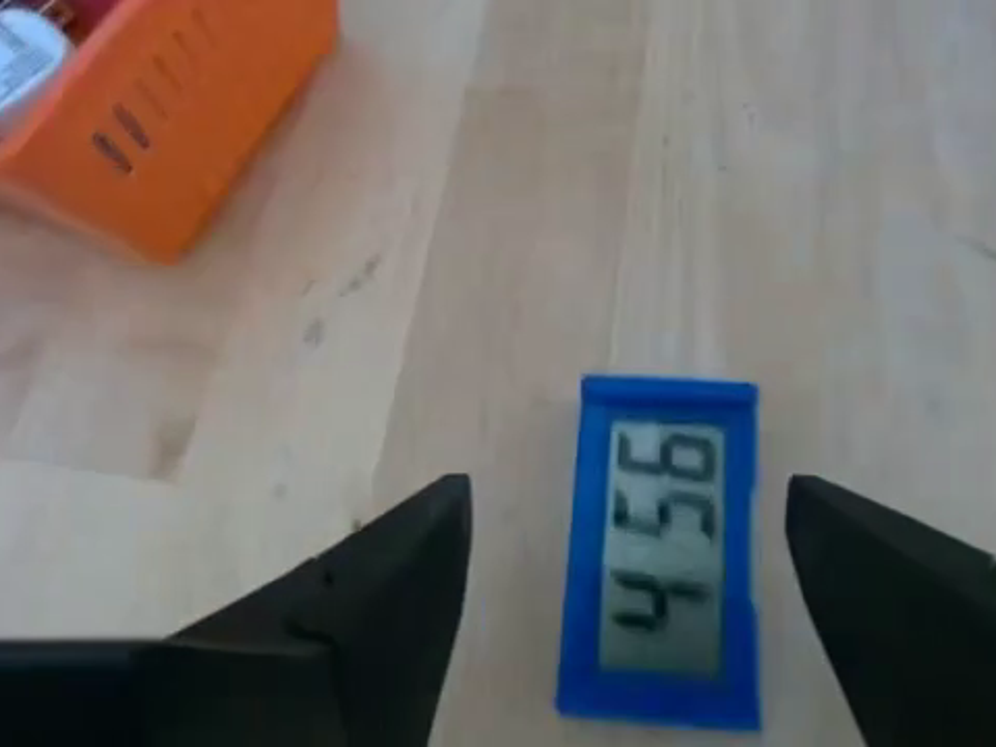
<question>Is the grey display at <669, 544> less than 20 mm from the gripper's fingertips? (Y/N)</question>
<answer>Y</answer>
